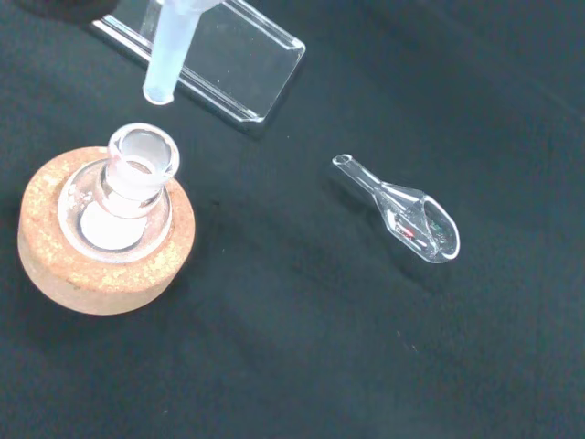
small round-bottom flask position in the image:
(131, 186)
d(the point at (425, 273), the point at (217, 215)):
153 millimeters
